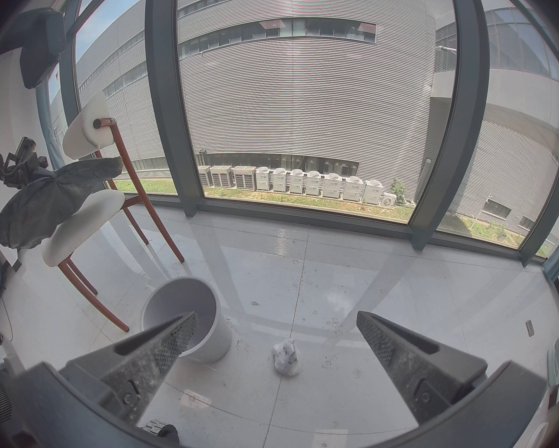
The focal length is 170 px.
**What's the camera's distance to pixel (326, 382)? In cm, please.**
around 39.3 centimetres

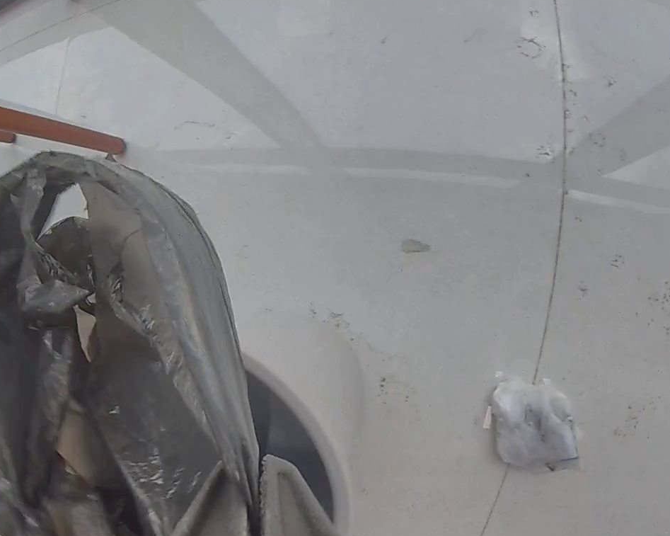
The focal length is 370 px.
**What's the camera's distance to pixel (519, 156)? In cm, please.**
around 40.1 centimetres

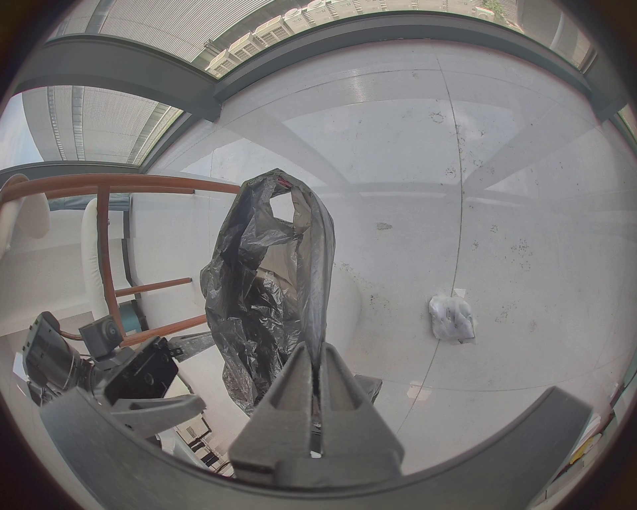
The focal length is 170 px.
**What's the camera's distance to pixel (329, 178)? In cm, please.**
around 38.9 centimetres

